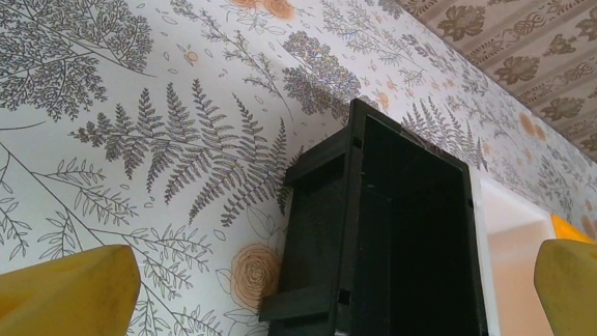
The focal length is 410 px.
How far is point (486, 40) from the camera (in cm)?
61.8
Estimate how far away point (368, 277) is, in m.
0.304
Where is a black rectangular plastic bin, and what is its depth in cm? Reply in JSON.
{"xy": [380, 278], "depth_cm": 31.1}
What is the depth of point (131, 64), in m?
0.263
